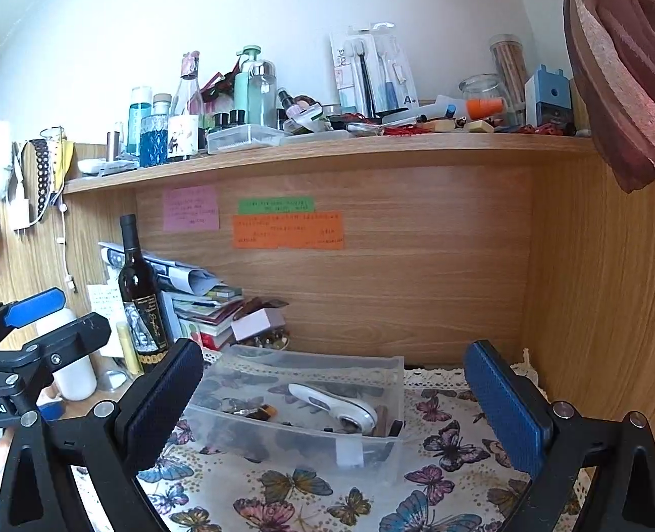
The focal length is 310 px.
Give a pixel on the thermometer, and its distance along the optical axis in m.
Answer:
(336, 404), 0.368 m

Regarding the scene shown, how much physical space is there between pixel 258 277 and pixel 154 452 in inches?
20.15

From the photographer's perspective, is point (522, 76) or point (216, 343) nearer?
point (522, 76)

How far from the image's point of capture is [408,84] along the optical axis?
39.8 centimetres

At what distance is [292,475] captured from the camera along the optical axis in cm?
28.8

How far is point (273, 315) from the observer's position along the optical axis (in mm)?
536

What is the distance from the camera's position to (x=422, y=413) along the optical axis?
1.251ft

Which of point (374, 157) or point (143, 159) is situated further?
point (143, 159)

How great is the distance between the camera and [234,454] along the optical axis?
12.50 inches

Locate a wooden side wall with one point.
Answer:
(644, 326)

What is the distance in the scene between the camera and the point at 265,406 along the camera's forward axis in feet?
1.301

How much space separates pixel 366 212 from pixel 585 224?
0.328m

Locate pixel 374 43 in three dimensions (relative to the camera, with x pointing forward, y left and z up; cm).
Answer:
(37.9, -7.0, 33.6)

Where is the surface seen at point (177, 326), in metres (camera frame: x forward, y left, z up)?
(0.484, 0.257, -0.105)

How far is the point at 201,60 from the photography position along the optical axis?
19.94 inches

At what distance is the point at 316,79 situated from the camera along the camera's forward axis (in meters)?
0.472

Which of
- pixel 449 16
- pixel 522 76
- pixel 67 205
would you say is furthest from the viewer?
pixel 67 205

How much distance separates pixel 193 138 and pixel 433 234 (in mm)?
379

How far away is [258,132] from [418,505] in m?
0.401
